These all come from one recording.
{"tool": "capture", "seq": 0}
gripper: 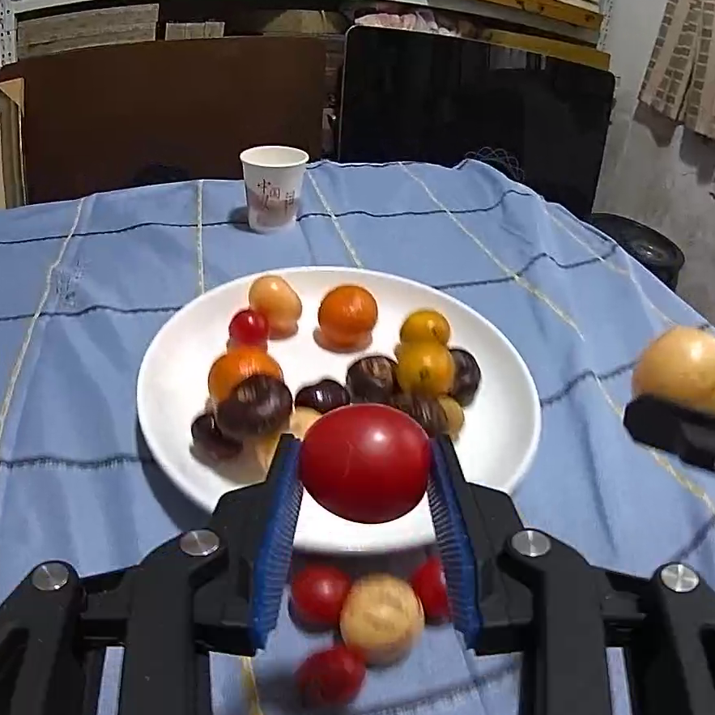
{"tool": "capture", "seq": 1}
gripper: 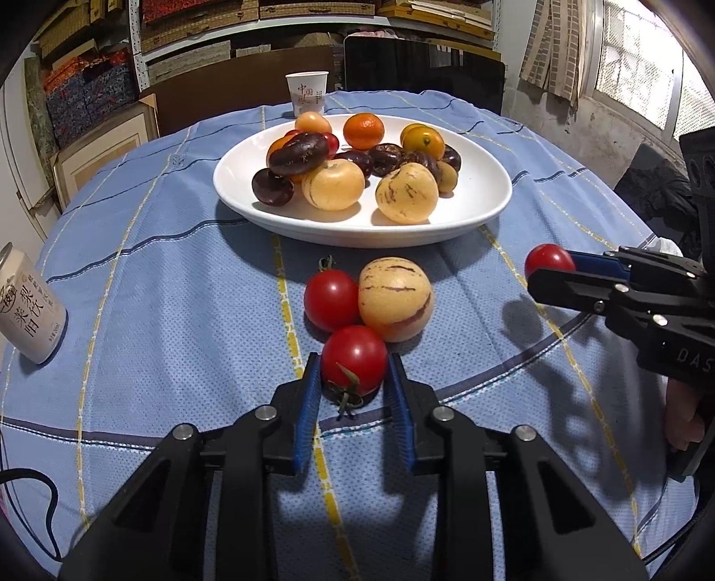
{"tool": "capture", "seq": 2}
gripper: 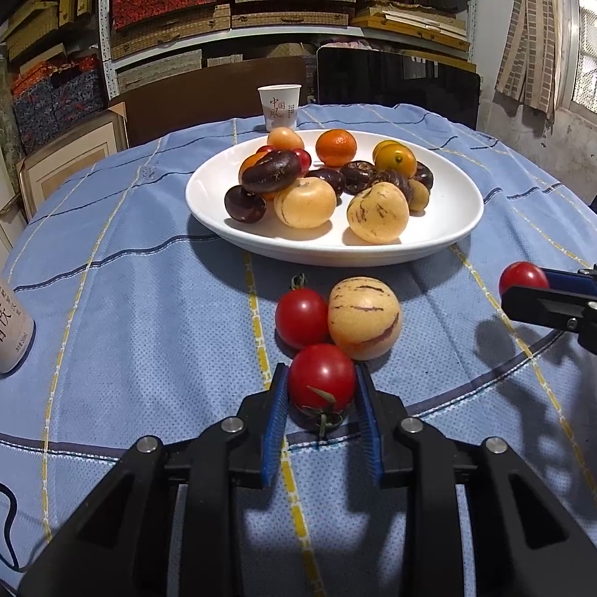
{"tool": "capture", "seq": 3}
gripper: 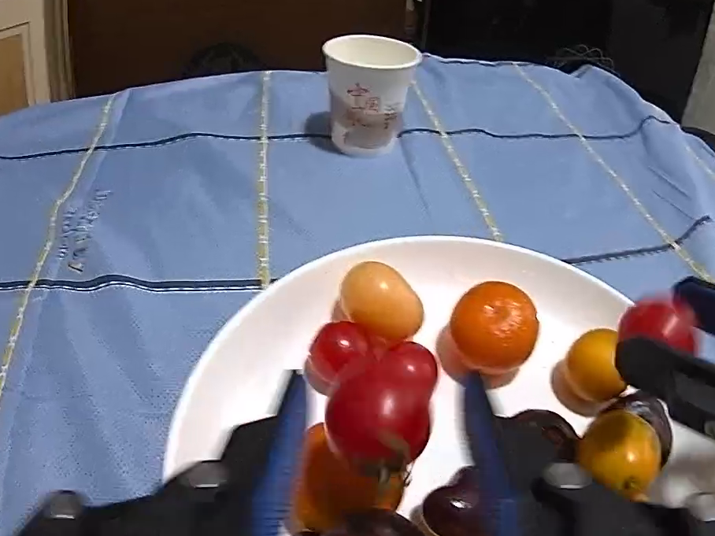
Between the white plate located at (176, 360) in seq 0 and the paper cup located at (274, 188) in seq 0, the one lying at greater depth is the paper cup.
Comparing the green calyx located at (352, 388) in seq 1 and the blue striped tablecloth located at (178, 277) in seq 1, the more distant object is the blue striped tablecloth.
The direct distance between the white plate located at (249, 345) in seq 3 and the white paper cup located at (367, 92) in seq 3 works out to 212 millimetres.
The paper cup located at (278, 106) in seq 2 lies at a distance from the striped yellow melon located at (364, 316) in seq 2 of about 424 millimetres.
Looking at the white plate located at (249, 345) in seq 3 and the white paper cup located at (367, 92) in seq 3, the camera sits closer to the white plate.
